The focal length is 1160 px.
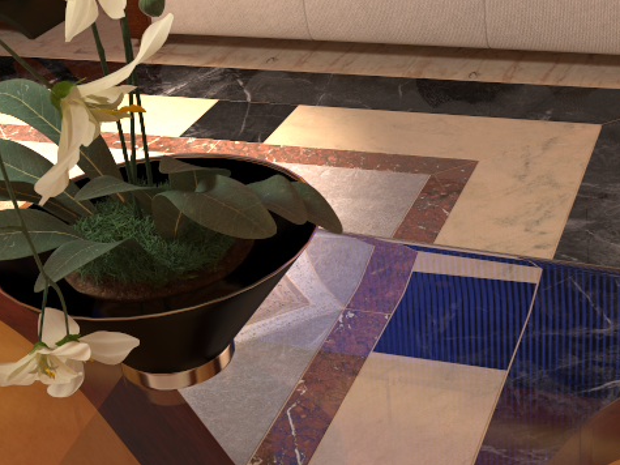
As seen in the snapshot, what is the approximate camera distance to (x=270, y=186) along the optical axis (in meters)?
1.08

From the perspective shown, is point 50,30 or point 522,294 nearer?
point 522,294

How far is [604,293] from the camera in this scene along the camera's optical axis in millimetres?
1269

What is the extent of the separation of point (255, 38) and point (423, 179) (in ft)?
3.78

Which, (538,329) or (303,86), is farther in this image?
(303,86)

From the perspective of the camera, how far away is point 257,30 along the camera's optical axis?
3384 mm

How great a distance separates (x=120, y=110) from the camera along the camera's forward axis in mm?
858

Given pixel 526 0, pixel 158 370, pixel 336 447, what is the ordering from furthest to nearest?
pixel 526 0, pixel 158 370, pixel 336 447

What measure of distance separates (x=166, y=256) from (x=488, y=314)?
0.37 meters

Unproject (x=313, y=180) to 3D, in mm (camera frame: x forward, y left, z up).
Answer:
(2679, -9, 120)

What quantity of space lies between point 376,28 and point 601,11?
24.8 inches

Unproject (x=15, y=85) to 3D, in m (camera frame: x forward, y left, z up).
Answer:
(1.20, 0.31, 0.15)

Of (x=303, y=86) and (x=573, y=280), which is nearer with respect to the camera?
(x=573, y=280)

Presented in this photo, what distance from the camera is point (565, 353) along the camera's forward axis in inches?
46.5

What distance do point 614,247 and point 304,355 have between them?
1232mm

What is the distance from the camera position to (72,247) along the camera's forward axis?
1056 mm

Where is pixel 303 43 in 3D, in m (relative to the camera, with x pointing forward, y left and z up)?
(3.50, 0.02, 0.58)

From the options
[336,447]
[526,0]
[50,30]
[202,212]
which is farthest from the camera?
[50,30]

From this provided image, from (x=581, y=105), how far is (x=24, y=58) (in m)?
1.76

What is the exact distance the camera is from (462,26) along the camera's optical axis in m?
3.12

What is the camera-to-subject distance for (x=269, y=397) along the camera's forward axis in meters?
1.17

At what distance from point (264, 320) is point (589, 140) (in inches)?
64.3

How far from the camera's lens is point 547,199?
98.1 inches
